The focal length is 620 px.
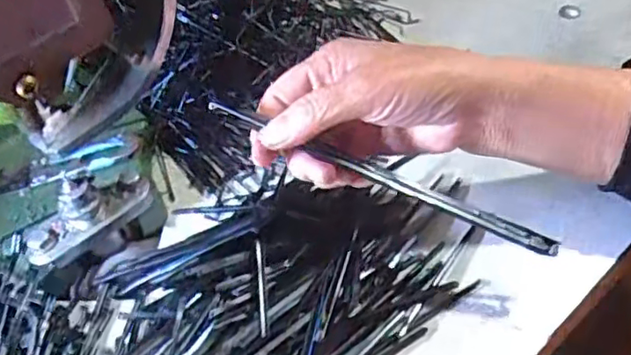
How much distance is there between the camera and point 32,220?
0.372m

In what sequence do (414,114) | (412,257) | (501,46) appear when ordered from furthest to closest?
(501,46), (412,257), (414,114)

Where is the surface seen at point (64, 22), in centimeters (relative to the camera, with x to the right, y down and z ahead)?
(-10.1, -6.2, 25.4)

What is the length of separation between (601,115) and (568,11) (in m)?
0.215

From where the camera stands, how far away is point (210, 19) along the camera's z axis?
17.72 inches

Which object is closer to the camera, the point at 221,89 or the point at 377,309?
the point at 377,309

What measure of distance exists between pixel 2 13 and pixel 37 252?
0.498 ft

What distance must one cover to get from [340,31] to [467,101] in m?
0.209

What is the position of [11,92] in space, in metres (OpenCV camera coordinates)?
(-0.124, -0.034, 0.256)

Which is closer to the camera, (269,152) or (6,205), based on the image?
(269,152)

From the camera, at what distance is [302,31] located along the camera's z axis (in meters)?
0.469

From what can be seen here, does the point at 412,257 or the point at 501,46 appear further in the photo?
the point at 501,46

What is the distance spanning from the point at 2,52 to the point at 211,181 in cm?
18.1

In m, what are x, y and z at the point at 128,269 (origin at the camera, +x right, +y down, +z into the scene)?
(-0.108, 0.053, 0.357)

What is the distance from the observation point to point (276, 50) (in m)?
0.444

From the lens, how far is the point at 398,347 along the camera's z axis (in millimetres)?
321

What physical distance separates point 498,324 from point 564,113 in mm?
115

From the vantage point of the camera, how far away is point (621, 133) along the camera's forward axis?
32.7cm

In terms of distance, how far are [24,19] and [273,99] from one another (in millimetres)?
126

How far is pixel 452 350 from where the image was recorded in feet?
1.044

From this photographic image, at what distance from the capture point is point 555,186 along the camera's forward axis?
382mm

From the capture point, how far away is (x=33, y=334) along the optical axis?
314 millimetres

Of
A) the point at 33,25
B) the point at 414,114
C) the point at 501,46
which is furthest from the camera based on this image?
the point at 501,46
